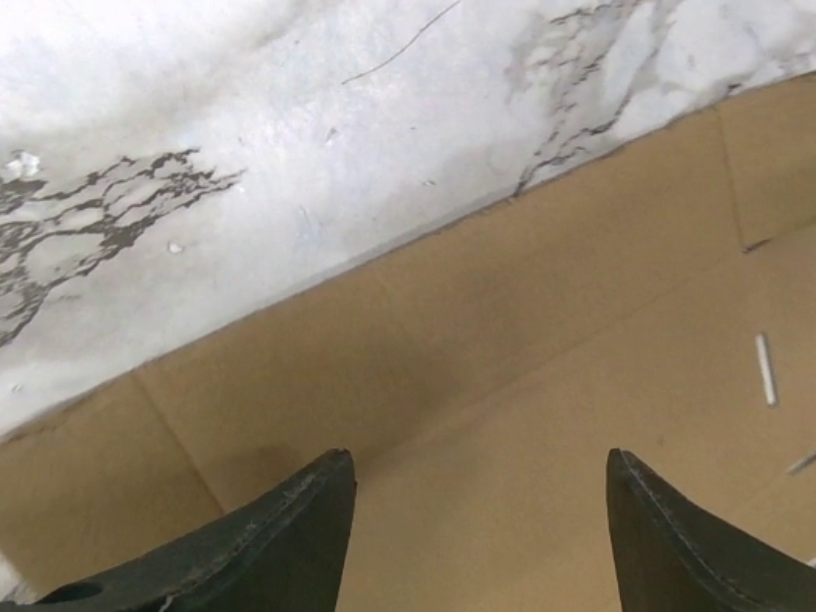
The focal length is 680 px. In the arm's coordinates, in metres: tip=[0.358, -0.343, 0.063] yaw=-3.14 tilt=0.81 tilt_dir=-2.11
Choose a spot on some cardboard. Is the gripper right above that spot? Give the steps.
Cardboard: pixel (539, 340)
Spot straight below the gripper: (416, 424)
Error right in the picture ≈ 0.037 m
Error up in the picture ≈ 0.021 m
Picture right, in the arm's axes = (cos(yaw), sin(yaw)) = (cos(-3.14), sin(-3.14)) = (-1.000, -0.002)
Picture up, in the arm's axes = (-sin(yaw), cos(yaw)) = (0.002, -1.000)
Move = error right × picture right + error up × picture up = 0.037 × (-1.000, -0.002) + 0.021 × (0.002, -1.000) = (-0.037, -0.021) m
New position = tip + move = (0.358, -0.343) + (-0.037, -0.021) = (0.321, -0.364) m
Distance to move = √((-0.037)² + (-0.021)²) = 0.043 m
Lined up (within 0.02 m)? 0.043 ≥ 0.02, so no
